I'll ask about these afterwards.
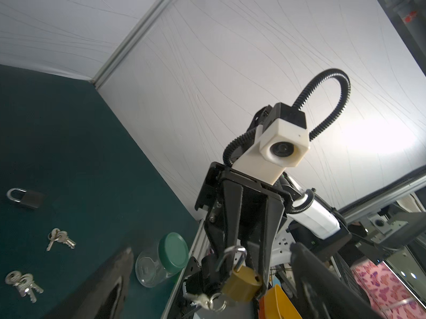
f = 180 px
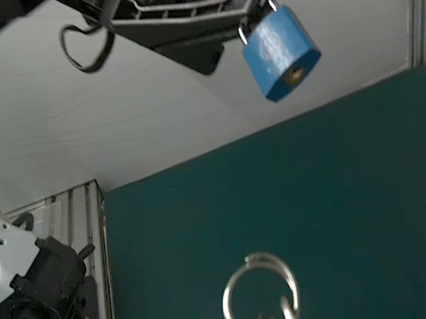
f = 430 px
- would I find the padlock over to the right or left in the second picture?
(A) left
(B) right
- B
